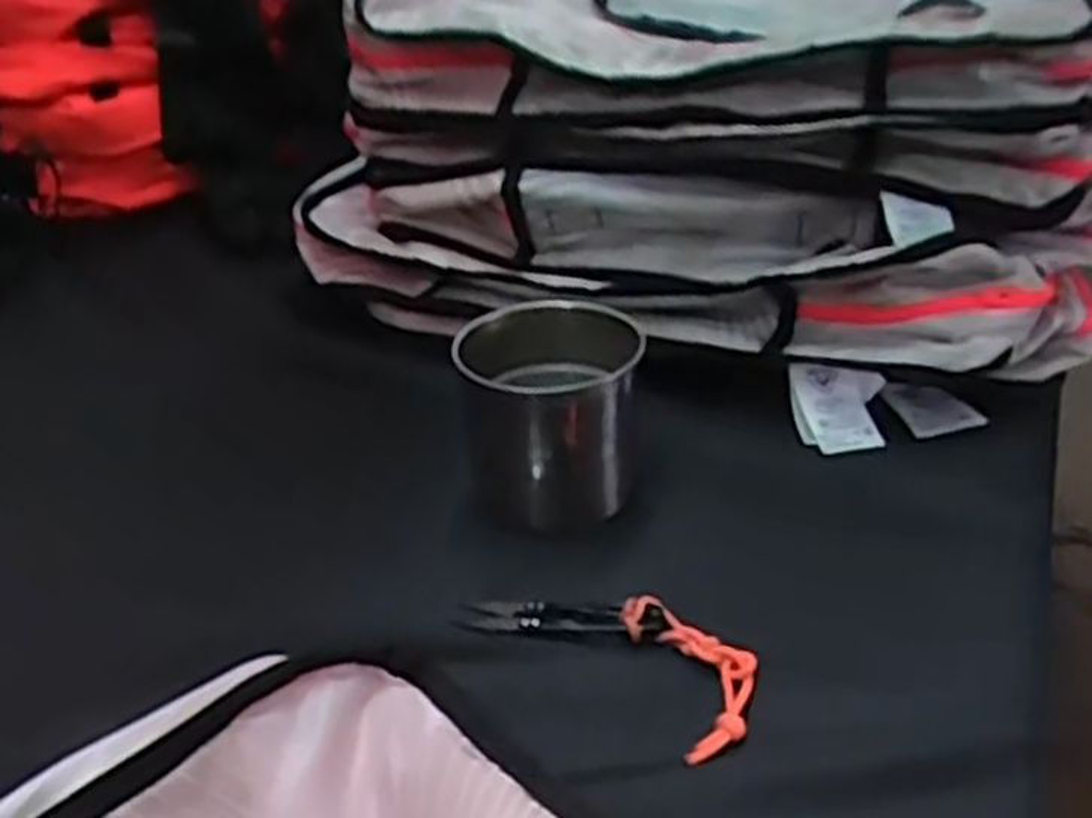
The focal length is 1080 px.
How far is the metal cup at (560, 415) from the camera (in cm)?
61.5
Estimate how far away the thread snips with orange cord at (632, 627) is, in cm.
50.2
